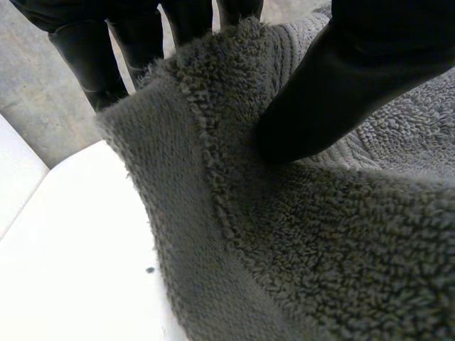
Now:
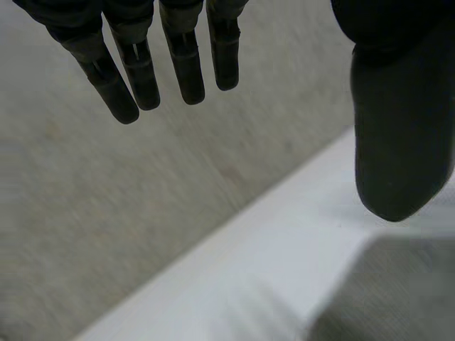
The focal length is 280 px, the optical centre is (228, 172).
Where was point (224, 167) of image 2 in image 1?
out of view
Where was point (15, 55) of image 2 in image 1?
out of view
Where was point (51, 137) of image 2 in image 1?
out of view
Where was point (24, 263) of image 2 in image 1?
[31, 51]
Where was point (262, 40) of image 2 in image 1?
out of view
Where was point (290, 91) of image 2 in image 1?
out of view
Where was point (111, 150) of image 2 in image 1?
out of view
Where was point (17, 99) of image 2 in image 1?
out of view
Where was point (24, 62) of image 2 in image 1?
out of view
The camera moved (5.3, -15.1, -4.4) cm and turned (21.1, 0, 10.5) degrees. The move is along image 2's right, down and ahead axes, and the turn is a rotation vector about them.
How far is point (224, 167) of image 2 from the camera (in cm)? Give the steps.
In image 1: out of view, so can't triangulate
Depth: about 71.0 cm
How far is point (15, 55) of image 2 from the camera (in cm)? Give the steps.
In image 1: out of view, so can't triangulate
Depth: about 56.6 cm
